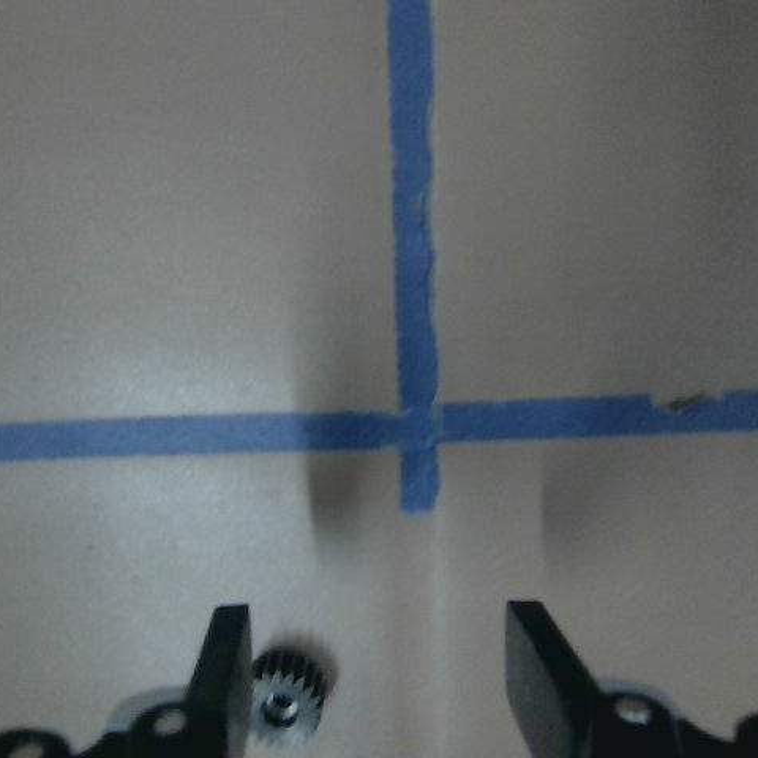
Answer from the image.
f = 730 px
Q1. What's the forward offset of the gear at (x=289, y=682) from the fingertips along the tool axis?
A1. The along-axis distance from the fingertips to the gear at (x=289, y=682) works out to 0.028 m.

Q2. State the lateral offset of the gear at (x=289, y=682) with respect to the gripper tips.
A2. Measured left/right from the fingertips, the gear at (x=289, y=682) sits 0.020 m to the left.

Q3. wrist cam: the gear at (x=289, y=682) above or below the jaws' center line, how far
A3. Measured in the wrist cam image, the gear at (x=289, y=682)'s vertical distance from the end effector's aim line is 0.025 m down.

